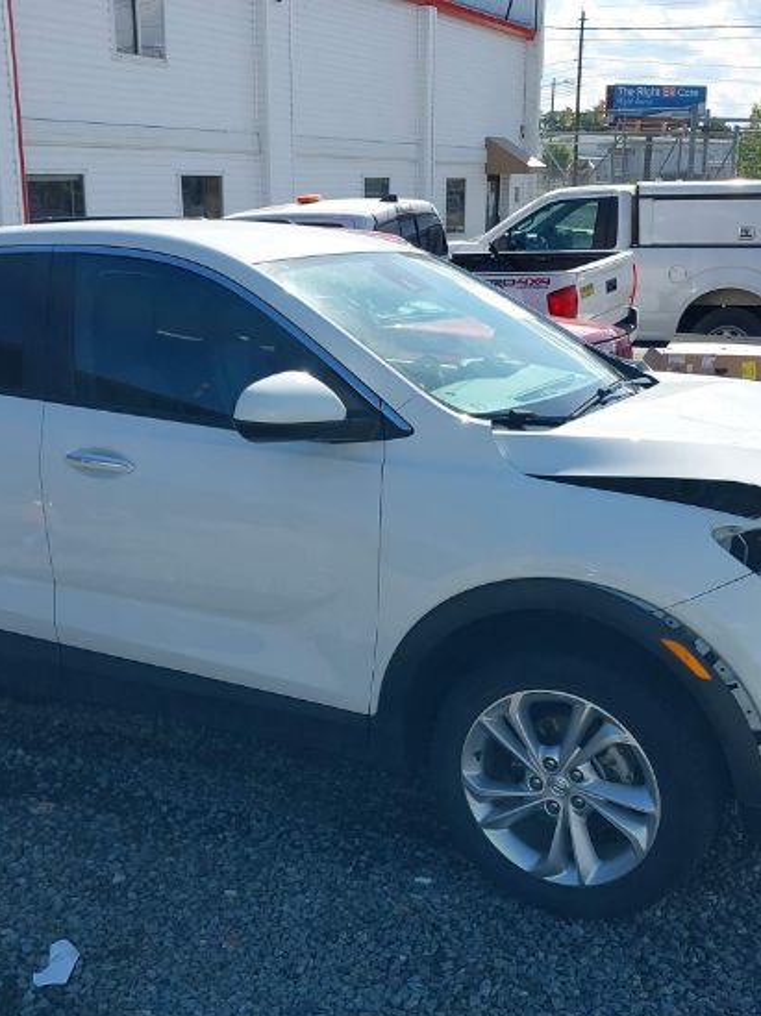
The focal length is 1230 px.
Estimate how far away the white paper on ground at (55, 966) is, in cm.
332.4
